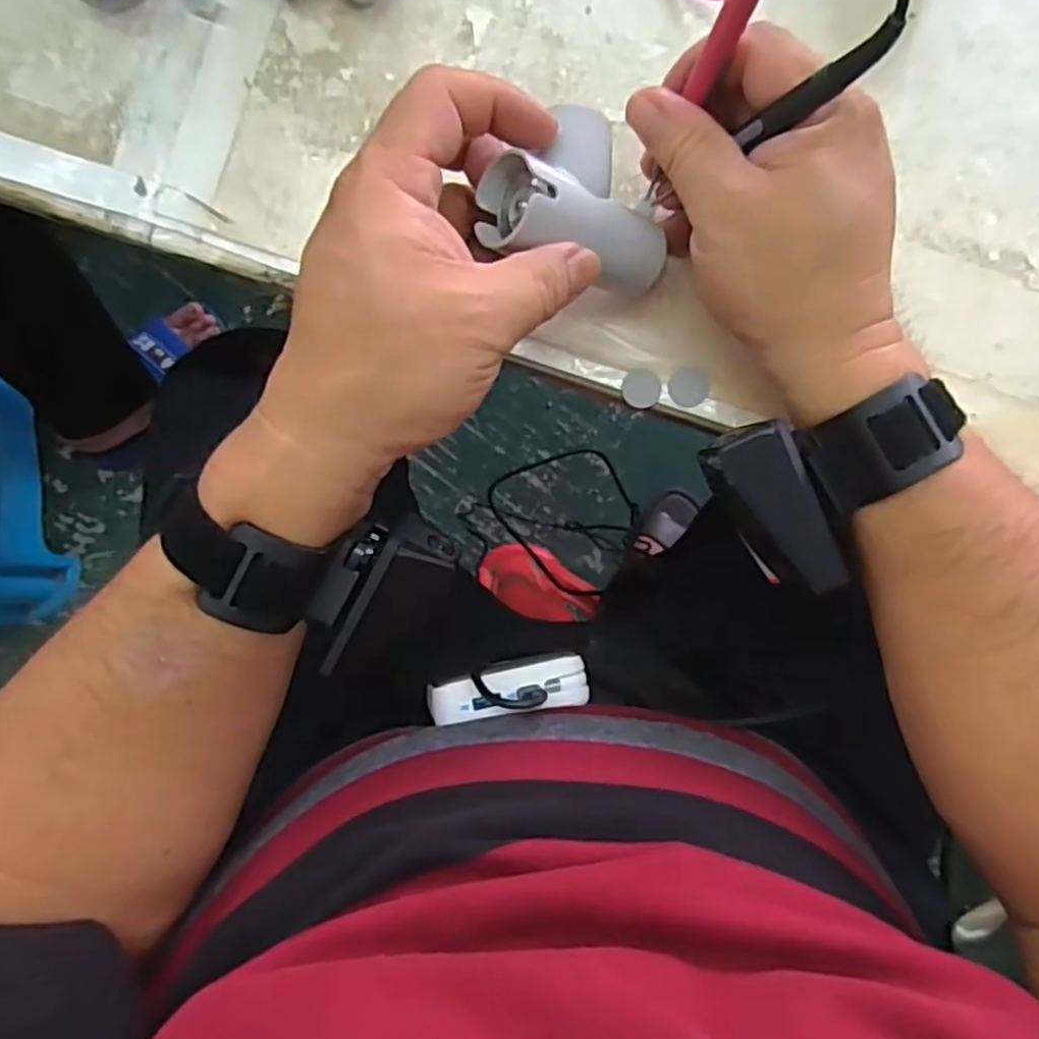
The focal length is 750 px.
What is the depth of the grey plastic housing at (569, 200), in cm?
29.0
